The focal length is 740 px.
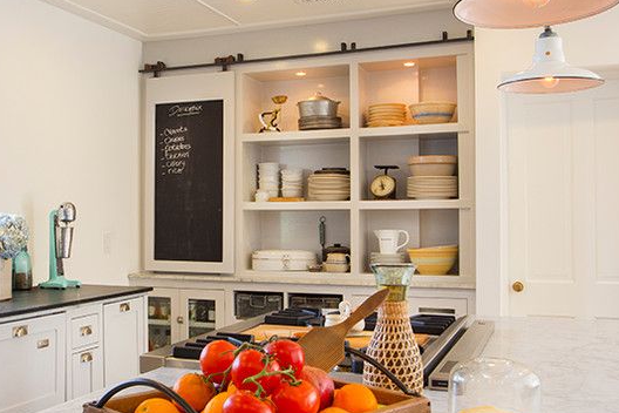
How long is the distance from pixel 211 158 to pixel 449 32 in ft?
5.71

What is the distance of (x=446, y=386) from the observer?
5.81 feet

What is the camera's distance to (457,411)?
139 centimetres

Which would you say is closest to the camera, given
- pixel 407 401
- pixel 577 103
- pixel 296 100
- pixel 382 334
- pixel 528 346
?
pixel 407 401

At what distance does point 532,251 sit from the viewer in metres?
4.59

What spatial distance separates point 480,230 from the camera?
440cm

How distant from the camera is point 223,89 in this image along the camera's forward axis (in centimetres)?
506

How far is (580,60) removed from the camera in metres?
4.24

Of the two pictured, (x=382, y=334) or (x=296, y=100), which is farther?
(x=296, y=100)

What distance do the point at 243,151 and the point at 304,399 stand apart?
4.02 metres

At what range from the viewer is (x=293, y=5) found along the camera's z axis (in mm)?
4511

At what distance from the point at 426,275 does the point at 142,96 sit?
2341mm

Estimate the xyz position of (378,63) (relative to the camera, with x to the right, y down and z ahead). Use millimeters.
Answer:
(430, -912, 4829)

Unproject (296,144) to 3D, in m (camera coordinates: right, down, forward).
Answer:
(-0.10, -0.44, 5.32)

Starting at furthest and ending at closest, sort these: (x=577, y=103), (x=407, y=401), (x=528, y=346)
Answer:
(x=577, y=103), (x=528, y=346), (x=407, y=401)

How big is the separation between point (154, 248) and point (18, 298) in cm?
177

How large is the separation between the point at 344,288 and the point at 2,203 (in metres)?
2.13

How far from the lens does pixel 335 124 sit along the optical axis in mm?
4962

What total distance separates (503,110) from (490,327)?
2042 millimetres

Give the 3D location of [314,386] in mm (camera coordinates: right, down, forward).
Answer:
(7, 284, 1175)

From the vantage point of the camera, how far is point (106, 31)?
191 inches

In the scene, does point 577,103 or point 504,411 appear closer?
point 504,411

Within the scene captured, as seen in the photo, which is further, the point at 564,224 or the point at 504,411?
the point at 564,224
